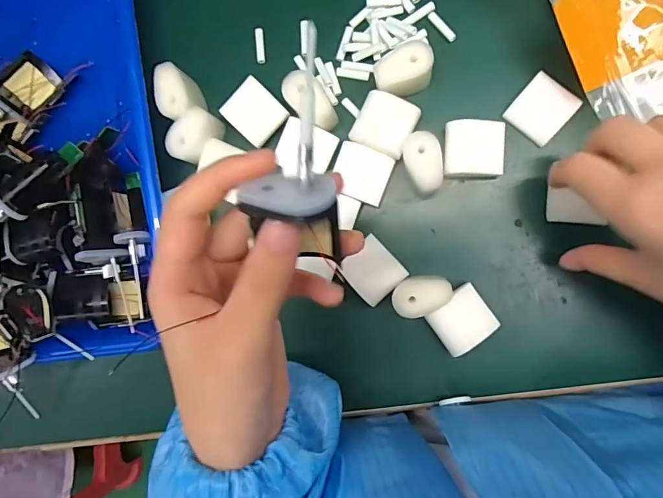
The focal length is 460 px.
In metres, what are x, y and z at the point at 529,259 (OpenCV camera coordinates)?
(0.129, 0.007, 0.298)

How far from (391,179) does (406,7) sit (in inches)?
4.50

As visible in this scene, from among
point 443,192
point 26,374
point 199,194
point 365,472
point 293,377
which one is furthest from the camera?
point 26,374

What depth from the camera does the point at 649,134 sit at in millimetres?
211

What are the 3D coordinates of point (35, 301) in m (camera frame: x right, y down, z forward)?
(-0.195, 0.035, 0.301)

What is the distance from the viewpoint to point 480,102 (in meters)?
0.298

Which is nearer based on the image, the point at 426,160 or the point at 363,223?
the point at 426,160

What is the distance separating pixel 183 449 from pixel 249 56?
0.252 meters

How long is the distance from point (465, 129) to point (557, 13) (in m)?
0.076

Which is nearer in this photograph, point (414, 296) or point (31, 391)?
point (414, 296)

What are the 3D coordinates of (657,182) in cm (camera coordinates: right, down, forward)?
(13.9, -2.8, 19.5)

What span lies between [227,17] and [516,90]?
203 millimetres

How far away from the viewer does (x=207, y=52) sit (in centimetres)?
31.7

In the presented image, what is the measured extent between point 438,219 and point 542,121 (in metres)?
0.088

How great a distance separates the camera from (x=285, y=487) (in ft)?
0.635

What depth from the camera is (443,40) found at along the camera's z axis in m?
0.300

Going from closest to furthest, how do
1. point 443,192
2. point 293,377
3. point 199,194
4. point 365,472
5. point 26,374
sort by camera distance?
1. point 199,194
2. point 365,472
3. point 293,377
4. point 443,192
5. point 26,374

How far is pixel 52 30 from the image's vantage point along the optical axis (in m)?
0.341

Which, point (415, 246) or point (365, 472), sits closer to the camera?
point (365, 472)

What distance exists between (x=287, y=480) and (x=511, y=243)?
0.660 ft

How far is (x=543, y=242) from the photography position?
295mm

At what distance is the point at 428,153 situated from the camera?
0.907 feet

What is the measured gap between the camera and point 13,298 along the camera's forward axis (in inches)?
11.65
